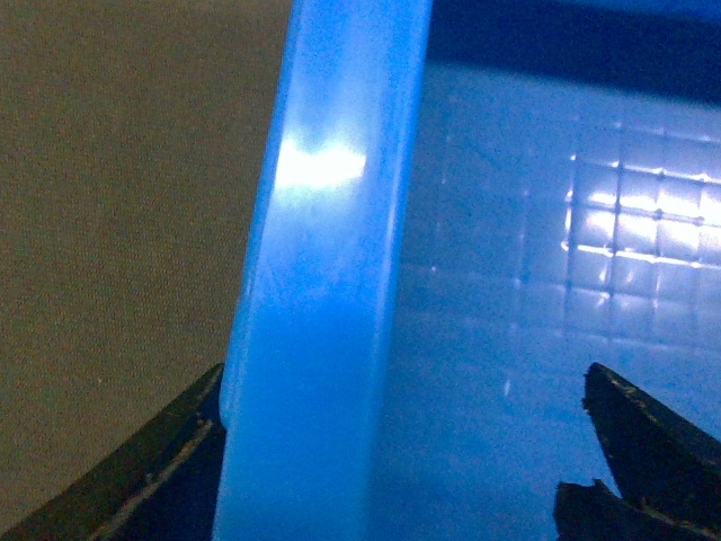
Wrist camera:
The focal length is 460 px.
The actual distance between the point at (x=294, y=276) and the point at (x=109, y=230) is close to 18.5 cm.
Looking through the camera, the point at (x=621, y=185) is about 21.6 cm away.
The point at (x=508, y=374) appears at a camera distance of 20.1 cm.
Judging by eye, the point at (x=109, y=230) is 21.1 cm from the camera.
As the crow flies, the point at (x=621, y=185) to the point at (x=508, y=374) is 10.6 cm.
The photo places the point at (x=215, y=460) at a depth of 7.3 cm.
